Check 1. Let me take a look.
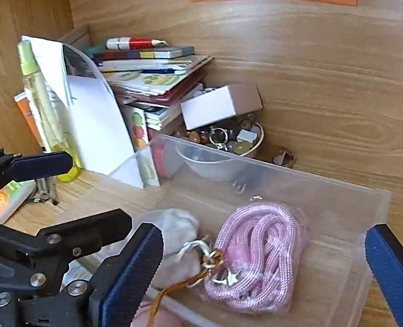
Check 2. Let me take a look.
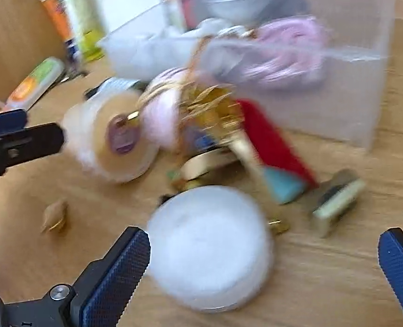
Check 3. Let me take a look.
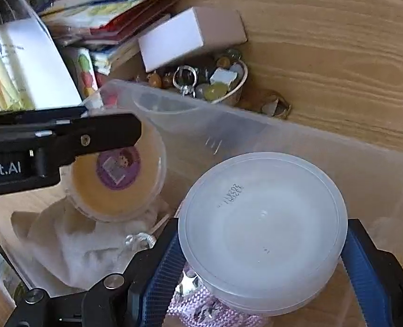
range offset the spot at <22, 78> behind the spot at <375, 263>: 0.24 m
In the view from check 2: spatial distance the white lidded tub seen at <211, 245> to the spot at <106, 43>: 0.22 m
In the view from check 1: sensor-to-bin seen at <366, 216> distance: 0.23 m
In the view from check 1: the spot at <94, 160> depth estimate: 0.42 m
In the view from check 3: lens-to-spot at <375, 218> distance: 0.17 m
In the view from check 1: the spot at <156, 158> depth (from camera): 0.35 m
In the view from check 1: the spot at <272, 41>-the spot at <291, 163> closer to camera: The spot at <272, 41>
